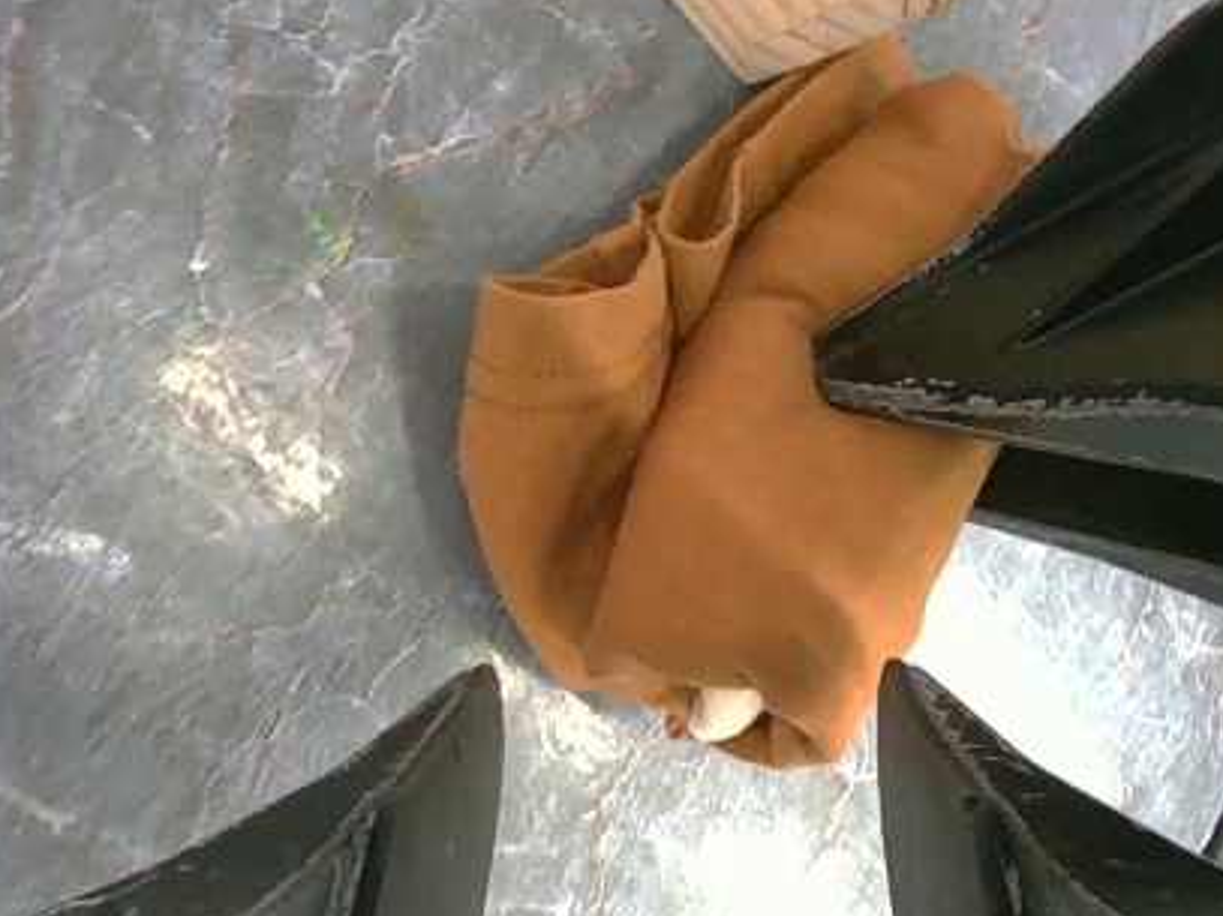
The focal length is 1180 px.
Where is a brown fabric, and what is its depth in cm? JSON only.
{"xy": [695, 530], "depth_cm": 16.5}
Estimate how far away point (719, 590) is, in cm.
16.4
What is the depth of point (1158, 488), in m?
0.167
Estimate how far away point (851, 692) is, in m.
0.164
